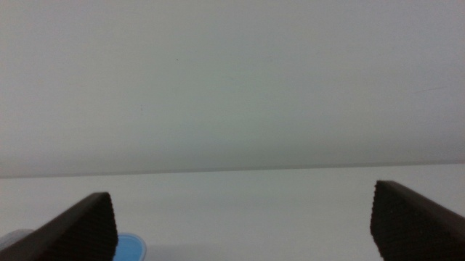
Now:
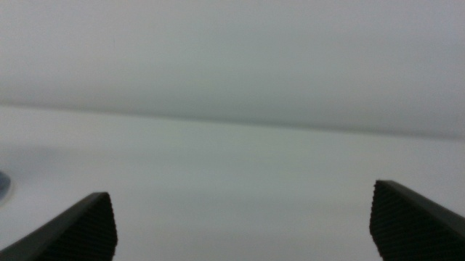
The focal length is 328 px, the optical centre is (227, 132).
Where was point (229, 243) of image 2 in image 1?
out of view
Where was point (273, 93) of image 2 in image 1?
[293, 134]
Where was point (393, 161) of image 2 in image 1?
[430, 185]
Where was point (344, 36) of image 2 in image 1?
[354, 70]
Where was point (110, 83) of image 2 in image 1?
[135, 142]
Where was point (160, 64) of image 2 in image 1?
[182, 118]
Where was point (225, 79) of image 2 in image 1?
[244, 125]
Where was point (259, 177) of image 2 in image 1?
[289, 213]
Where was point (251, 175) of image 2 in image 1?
[281, 212]
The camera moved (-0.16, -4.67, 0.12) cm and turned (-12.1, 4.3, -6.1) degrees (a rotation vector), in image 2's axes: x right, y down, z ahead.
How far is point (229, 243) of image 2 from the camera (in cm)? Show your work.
Match in image 1: out of view, so can't triangulate
Estimated depth ≈ 38.2 cm
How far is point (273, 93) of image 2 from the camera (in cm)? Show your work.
Match in image 1: (293, 134)
Lens distortion: small
Corrected for the turn = (293, 134) rotated by (12.1, -4.3, 6.1) degrees = (272, 70)
Shift in y = 70 − 93 = -23 px
Pixels from centre = 70 − 132 = -62 px
Depth = (focal length × move down − pixels from centre × move ahead) / shift = (328 × (-4.67) − (-62) × 0.12) / (-23) = (-1531.76 − (-7.44)) / (-23) = -1524.32 / (-23) = 66.3 cm
